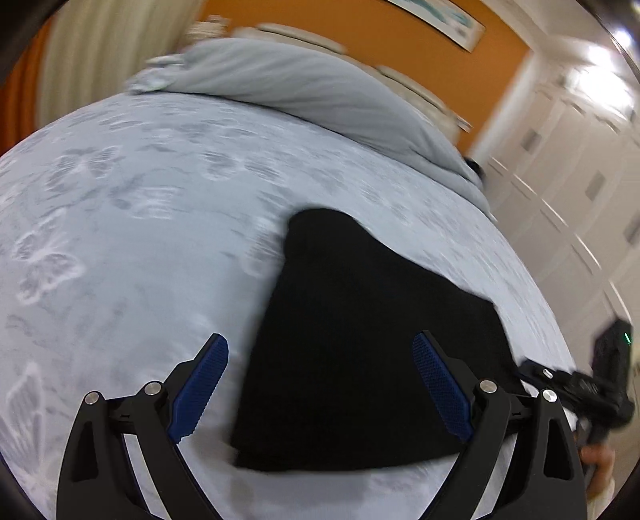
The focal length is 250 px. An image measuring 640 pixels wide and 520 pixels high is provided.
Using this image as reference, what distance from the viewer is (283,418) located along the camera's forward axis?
0.458 ft

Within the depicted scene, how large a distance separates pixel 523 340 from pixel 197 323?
1.848 feet

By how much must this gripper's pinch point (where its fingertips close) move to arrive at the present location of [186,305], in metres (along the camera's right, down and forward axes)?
(-0.104, -0.006, 0.040)

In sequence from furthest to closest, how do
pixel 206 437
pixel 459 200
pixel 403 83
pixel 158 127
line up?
pixel 403 83
pixel 459 200
pixel 158 127
pixel 206 437

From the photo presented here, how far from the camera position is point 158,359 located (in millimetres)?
133

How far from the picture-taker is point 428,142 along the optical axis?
0.890 m

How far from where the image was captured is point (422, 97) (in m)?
1.412

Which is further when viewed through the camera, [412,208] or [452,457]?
[412,208]

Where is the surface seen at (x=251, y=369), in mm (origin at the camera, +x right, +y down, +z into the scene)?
(-49, 70, 159)

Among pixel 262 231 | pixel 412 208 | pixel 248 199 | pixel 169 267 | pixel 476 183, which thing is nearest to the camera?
pixel 169 267

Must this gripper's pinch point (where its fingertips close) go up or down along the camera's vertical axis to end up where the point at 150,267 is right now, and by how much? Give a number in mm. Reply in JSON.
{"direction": "up", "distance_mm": 36}

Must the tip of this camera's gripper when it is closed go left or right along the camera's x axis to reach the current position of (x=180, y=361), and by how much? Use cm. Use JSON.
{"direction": "left", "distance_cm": 9.5}

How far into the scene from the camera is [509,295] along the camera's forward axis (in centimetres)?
48.5

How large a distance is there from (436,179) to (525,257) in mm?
1062

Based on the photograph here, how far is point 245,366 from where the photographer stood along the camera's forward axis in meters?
0.160

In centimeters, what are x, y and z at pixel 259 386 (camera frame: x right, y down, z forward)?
(-4.2, 8.0, 15.0)

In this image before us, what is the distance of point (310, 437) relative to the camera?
13.6cm

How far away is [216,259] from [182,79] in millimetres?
762

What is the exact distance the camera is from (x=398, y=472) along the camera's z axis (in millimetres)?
139

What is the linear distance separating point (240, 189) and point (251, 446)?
0.962 feet

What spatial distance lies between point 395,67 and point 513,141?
4.149 feet

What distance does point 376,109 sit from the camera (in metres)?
0.728

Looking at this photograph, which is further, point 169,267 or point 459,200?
point 459,200

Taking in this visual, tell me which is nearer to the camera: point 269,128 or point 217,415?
point 217,415

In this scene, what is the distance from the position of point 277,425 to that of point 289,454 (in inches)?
0.85

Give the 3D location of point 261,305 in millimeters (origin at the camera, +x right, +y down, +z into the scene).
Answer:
(-50, 31, 203)

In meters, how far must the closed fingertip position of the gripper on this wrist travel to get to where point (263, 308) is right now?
0.086
